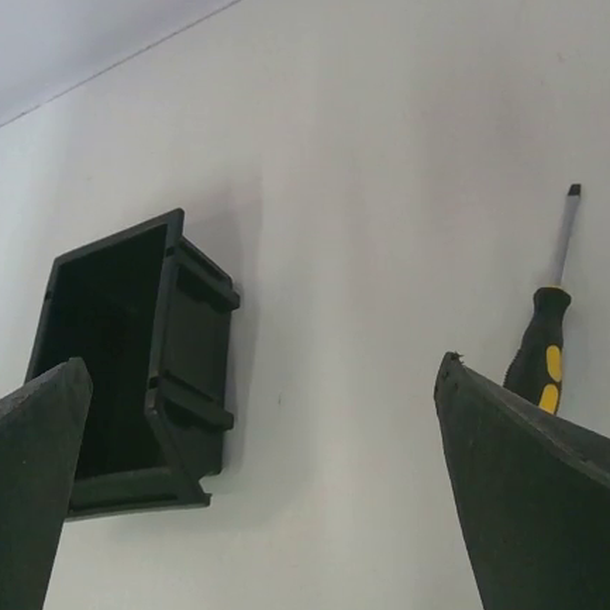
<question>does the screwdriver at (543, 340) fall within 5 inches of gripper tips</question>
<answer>No.</answer>
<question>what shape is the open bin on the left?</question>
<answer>Rectangular, open-topped box</answer>
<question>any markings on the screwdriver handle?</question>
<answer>Yes, there are yellow oval patches on the black handle.</answer>
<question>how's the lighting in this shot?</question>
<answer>It's fairly dim and soft, with faint shadows on the pale surface and a dark bin interior.</answer>
